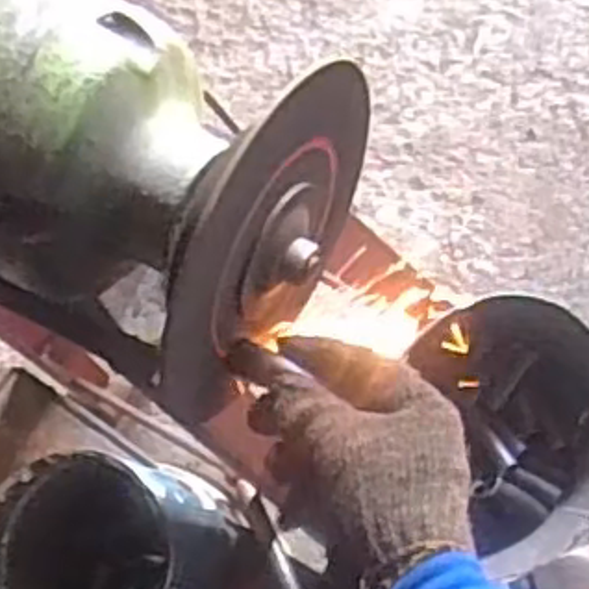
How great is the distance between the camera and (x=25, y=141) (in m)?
0.543

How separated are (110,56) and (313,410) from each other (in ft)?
0.647

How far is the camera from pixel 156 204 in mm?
576

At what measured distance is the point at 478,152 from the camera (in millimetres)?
1493

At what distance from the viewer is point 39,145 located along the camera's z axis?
54.2 centimetres

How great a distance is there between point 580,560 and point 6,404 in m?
0.656

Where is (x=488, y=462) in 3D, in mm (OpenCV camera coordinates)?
(183, 158, 990)

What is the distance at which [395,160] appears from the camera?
1500 mm

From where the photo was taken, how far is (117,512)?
3.397 ft

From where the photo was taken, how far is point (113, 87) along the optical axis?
0.550 metres

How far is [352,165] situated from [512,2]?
1.004 metres

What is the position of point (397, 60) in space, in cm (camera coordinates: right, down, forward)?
(14.8, -32.5, 156.7)

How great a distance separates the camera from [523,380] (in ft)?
3.308

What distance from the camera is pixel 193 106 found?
24.05 inches

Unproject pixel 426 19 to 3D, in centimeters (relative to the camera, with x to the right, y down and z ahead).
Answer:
(19.1, -38.3, 157.3)
